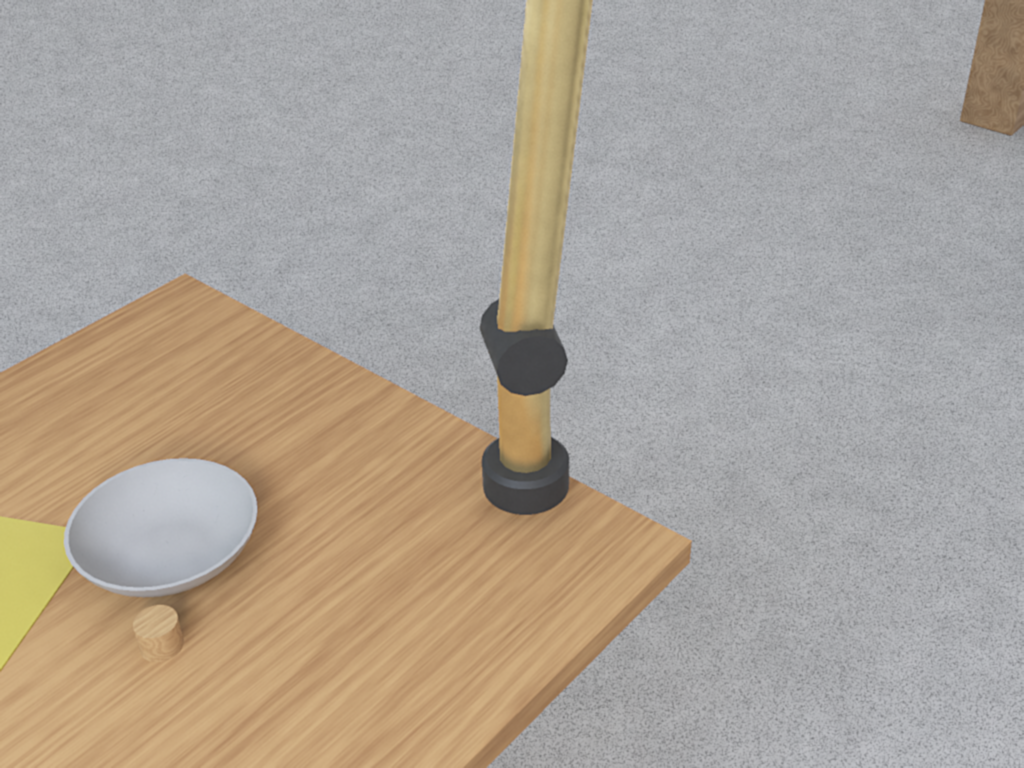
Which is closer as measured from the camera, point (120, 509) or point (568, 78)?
point (568, 78)

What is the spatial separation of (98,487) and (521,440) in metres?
0.327

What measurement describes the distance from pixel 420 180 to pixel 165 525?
6.263 ft

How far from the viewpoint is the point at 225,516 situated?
98.0 centimetres

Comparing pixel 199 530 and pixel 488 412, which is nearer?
pixel 199 530

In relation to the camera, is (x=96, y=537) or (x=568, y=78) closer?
(x=568, y=78)

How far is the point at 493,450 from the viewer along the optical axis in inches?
39.22

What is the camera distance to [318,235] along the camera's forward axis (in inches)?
103.52

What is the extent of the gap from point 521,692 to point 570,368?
141.8 centimetres

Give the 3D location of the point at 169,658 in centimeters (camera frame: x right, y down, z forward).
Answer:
(-23.8, 19.1, 88.1)

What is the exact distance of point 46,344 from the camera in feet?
7.686

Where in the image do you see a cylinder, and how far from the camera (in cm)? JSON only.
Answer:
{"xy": [158, 633], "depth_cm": 86.8}

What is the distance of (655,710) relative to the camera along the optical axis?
1.656 meters

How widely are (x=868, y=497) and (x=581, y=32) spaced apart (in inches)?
53.36

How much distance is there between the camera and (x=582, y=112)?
3056 mm

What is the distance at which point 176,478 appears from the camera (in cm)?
99.8

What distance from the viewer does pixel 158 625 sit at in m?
0.874

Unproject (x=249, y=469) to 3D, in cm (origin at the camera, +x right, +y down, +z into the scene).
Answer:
(-21.5, 7.0, 103.8)
